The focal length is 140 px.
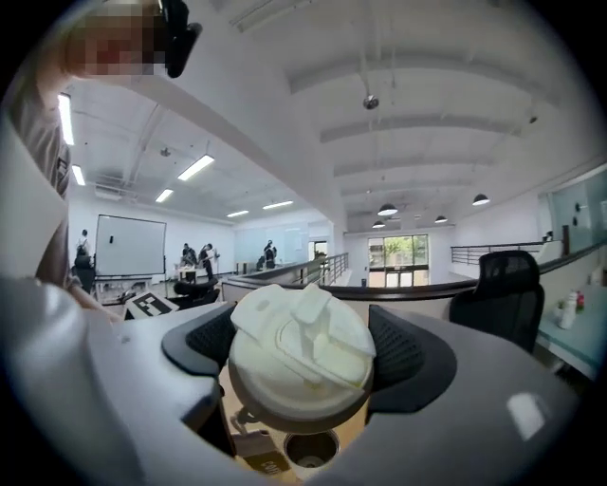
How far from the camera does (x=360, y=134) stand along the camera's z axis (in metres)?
2.685

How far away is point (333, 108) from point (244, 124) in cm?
220.5

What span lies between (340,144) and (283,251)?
14.747ft

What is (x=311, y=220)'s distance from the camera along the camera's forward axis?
5.864 m

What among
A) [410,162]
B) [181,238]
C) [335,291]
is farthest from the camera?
[181,238]

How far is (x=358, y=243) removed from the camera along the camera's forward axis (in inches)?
276.70

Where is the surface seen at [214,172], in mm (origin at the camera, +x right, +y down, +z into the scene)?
(-2713, -2017, 3805)

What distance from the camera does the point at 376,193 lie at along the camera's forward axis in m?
5.288

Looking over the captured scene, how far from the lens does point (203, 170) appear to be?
3591mm

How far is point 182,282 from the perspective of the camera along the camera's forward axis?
2.590ft

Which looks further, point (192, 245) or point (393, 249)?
point (393, 249)

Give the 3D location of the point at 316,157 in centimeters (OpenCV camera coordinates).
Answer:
(31.9, -181.0, 296.7)

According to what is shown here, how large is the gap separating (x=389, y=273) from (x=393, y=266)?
0.430m

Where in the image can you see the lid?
[302,354]

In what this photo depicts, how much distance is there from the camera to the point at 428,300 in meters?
0.449

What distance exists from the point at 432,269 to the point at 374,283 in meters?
3.220

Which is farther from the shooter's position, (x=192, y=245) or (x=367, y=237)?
(x=367, y=237)

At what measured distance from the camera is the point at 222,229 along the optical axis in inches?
247.57
